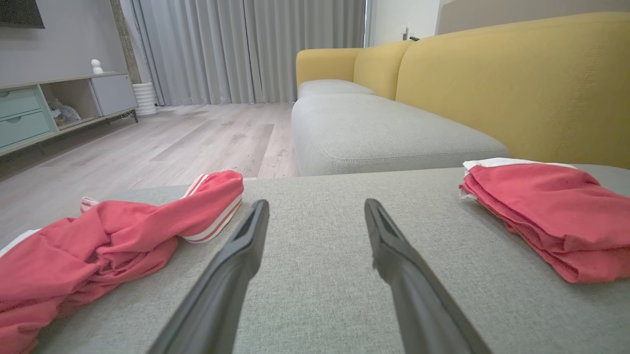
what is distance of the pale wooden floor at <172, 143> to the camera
Approximately 182.9 centimetres.
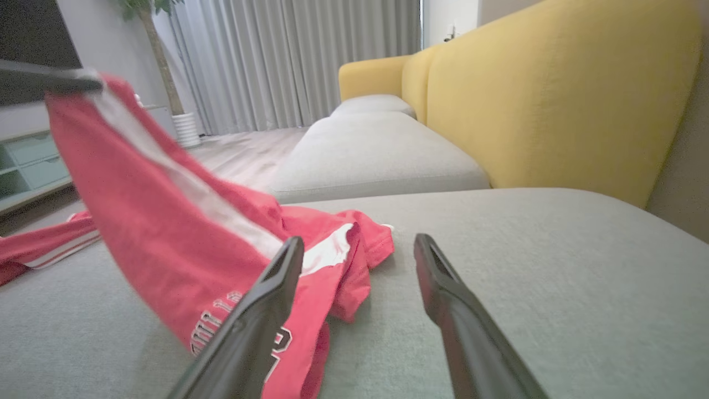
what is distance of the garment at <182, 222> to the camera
Approximately 21.1 centimetres.
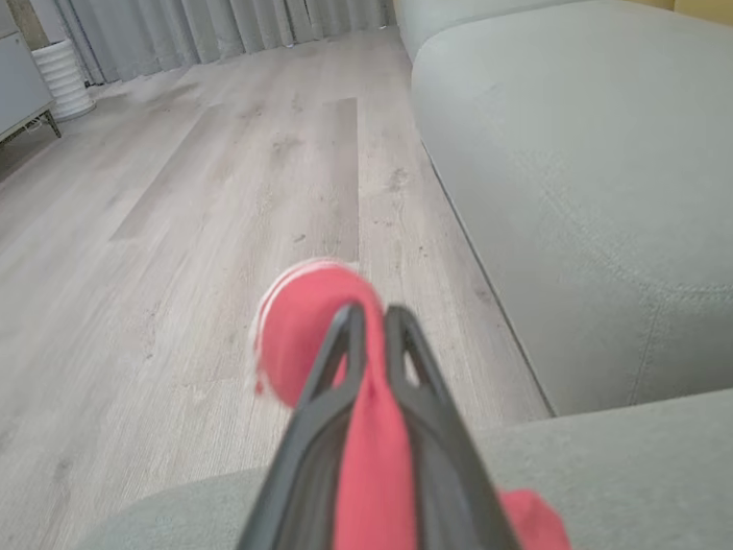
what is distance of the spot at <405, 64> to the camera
Approximately 238.7 centimetres.
